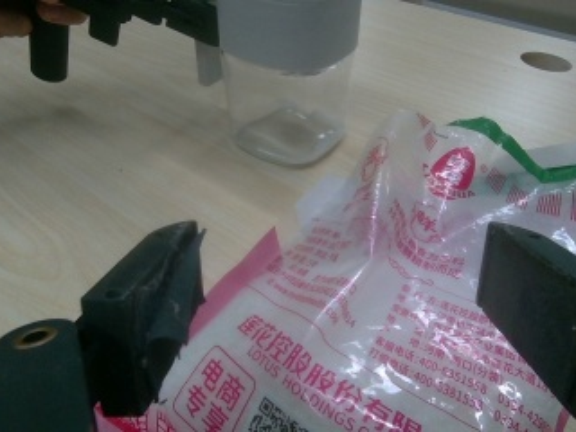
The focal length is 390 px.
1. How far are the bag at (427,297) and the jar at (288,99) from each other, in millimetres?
About 140 millimetres apart.
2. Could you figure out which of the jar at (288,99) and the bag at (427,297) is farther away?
The jar lies farther out.
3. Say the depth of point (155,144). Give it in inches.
Point (155,144) sits about 11.2 inches away.
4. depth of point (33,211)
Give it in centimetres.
23.8 centimetres.
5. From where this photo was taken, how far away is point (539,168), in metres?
Close to 0.184 metres.
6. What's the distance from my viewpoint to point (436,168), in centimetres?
The depth is 17.8 centimetres.
